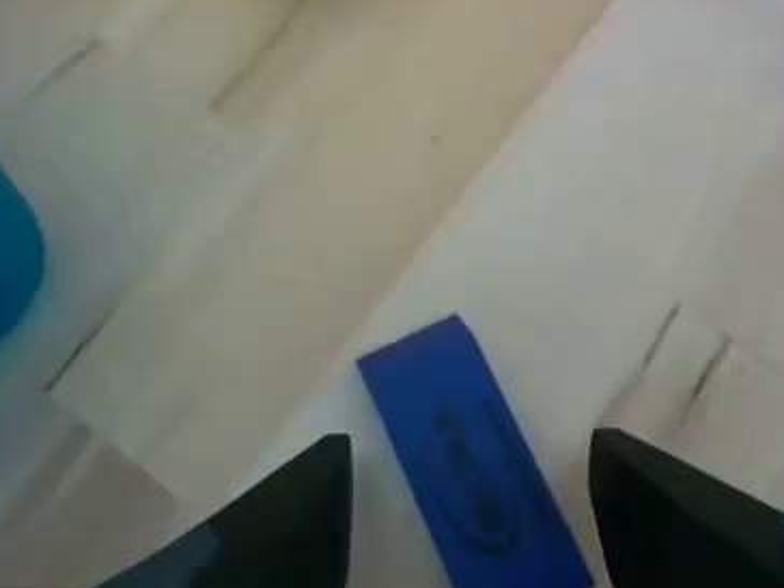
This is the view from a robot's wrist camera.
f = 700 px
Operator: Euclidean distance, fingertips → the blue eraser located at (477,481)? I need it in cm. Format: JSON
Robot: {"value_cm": 0.5}
